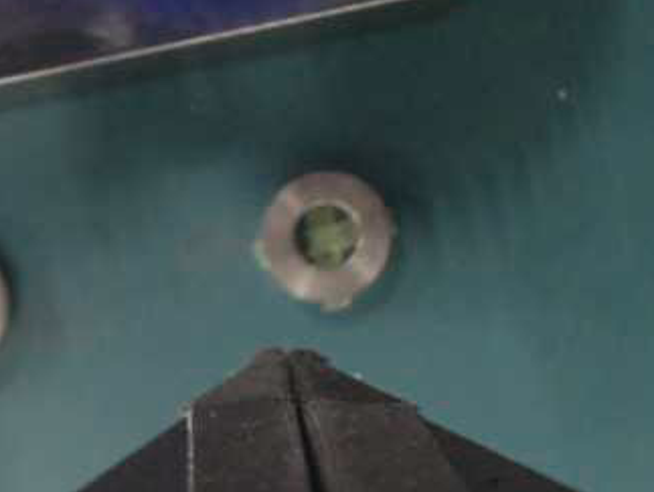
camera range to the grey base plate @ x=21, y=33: 22 centimetres
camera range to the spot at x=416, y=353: 25 centimetres
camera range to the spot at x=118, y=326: 24 centimetres
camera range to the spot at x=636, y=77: 25 centimetres
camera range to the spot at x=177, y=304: 25 centimetres
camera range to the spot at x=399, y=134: 25 centimetres
